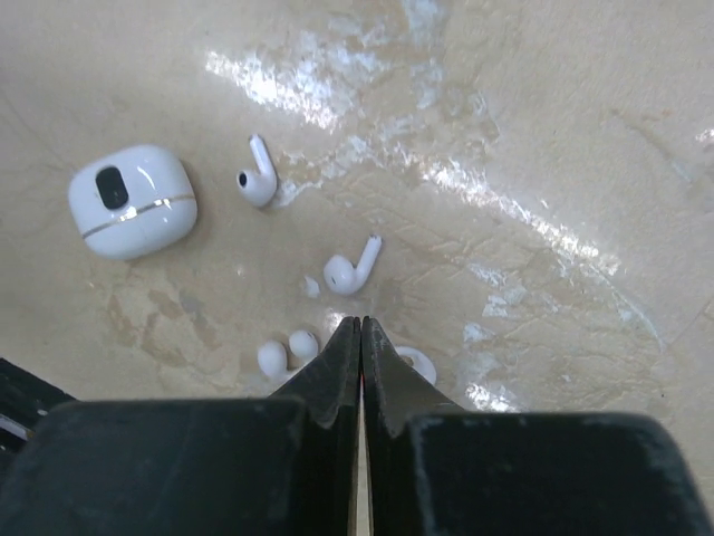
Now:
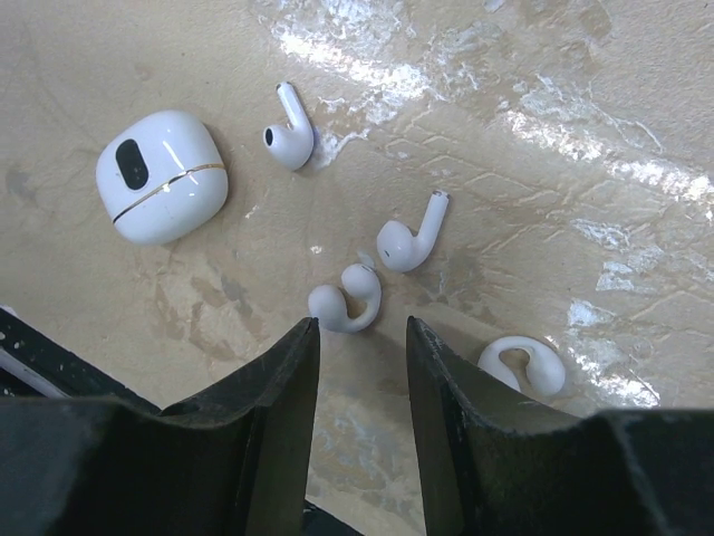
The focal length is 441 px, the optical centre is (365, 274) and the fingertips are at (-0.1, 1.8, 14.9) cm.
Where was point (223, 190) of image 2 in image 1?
[193, 217]
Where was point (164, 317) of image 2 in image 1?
[116, 326]
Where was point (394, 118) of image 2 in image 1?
[343, 176]
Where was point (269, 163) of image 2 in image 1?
[234, 198]
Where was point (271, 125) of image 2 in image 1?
[244, 169]
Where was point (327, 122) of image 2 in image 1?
[288, 171]
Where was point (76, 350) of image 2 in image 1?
[10, 356]
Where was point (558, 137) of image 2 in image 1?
[461, 204]
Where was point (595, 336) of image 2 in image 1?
[480, 349]
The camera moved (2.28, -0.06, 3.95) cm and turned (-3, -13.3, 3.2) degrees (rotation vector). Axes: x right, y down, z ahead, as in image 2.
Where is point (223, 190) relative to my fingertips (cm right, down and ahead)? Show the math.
Match in image 1: (193, 217)
Lens distortion: small
Without the rotation = (193, 217) rotated by (3, 13.3, -3.2) degrees = (299, 204)
Disparity in x = 299 - 223 = 76 px
Pixels from centre = 299 - 365 = -66 px
Depth = (focal length · move right - pixels from centre · move ahead) / disparity = (441 · 2.28 - (-66) · 3.95) / 76 = (1005.48 - (-260.7)) / 76 = 1266.18 / 76 = 16.7 cm
Right of the camera = (x - centre x) · depth / focal length = (223 - 365) · 16.7 / 441 = -5.4 cm
Down from the camera = (y - centre y) · depth / focal length = (190 - 274) · 16.7 / 441 = -3.2 cm
Offset = (right, down, depth) - fingertips = (-5.4, -3.2, 16.7) - (-0.1, 1.8, 14.9) = (-5.3, -5.0, 1.8) cm
Is that point where the fingertips would close? no
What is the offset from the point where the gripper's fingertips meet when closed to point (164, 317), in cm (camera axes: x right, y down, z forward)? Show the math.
Match in image 1: (116, 326)
Lens distortion: small
Without the rotation = (116, 326) rotated by (3, 13.3, -3.2) degrees = (240, 309)
Disparity in x = 240 - 164 = 76 px
Pixels from centre = 240 - 365 = -125 px
Depth = (focal length · move right - pixels from centre · move ahead) / disparity = (441 · 2.28 - (-125) · 3.95) / 76 = (1005.48 - (-493.75)) / 76 = 1499.23 / 76 = 19.7 cm
Right of the camera = (x - centre x) · depth / focal length = (164 - 365) · 19.7 / 441 = -9.0 cm
Down from the camera = (y - centre y) · depth / focal length = (317 - 274) · 19.7 / 441 = 1.9 cm
Offset = (right, down, depth) - fingertips = (-9.0, 1.9, 19.7) - (-0.1, 1.8, 14.9) = (-8.9, 0.1, 4.8) cm
Is that point where the fingertips would close? no
